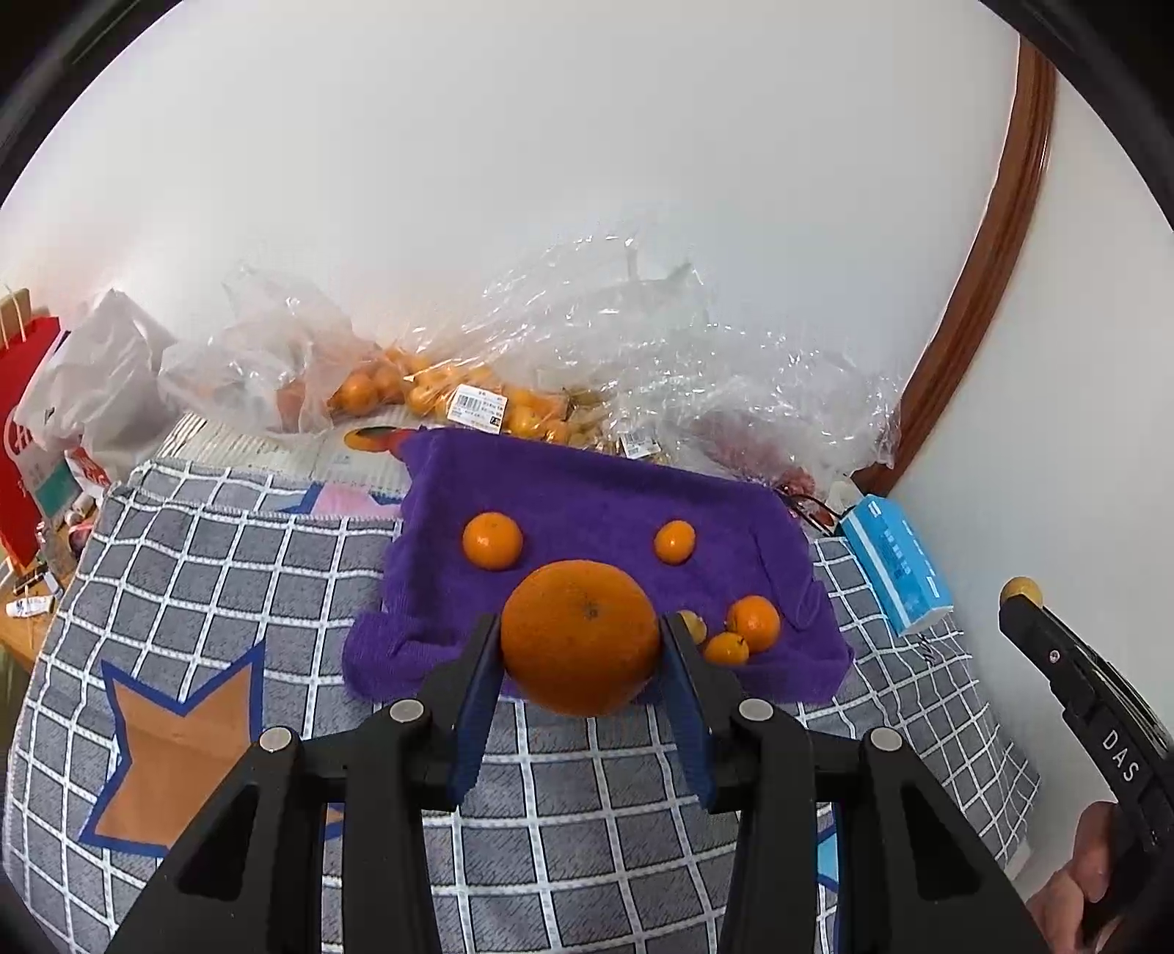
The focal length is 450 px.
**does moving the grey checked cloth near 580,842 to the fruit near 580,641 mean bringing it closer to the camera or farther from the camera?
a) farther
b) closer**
b

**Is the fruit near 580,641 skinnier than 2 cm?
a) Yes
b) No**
b

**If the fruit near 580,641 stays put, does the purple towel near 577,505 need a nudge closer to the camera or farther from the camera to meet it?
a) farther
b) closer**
b

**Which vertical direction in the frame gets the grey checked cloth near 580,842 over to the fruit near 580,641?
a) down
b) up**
b

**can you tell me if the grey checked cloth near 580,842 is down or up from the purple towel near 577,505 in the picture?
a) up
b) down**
b

